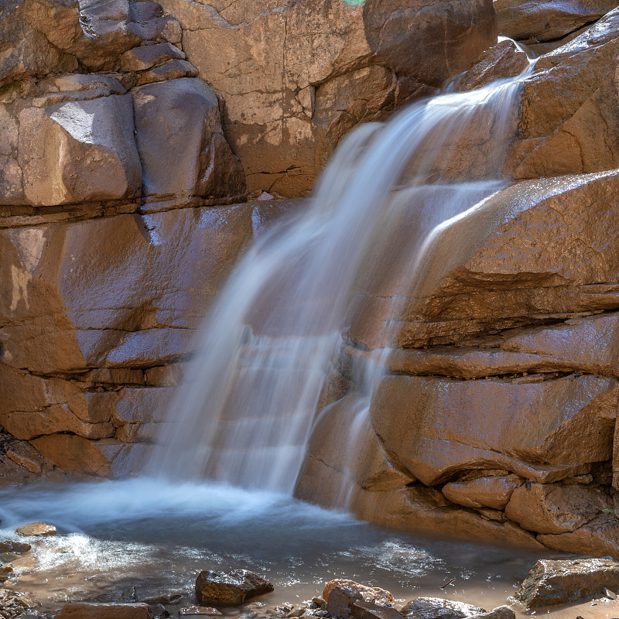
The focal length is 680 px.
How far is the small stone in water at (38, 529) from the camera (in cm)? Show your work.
Edge pixels: (16, 529), (56, 529)
Physical size ≈ 28.4 cm
Size in pixels = 56 - 16 = 40 px
Distance = focal length · physical size / size in pixels = 680 · 28.4 / 40 = 482.8 cm
